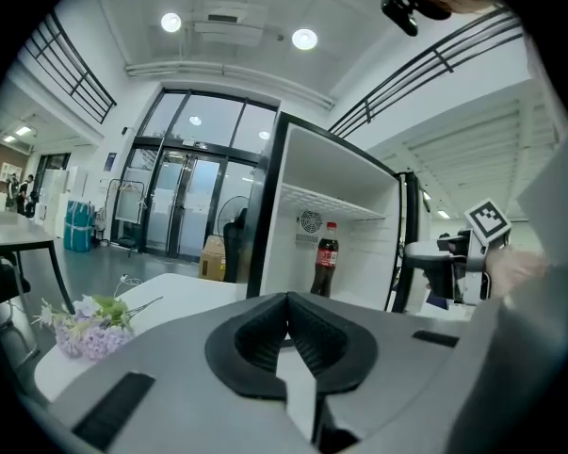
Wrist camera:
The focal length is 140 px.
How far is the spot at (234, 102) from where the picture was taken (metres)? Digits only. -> 3.077
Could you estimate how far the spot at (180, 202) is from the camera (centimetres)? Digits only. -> 275.1
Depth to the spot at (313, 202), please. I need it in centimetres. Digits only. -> 36.7
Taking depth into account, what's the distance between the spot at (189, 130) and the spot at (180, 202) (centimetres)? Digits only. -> 182.2
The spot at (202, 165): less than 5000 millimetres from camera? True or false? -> true
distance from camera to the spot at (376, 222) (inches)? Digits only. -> 16.7
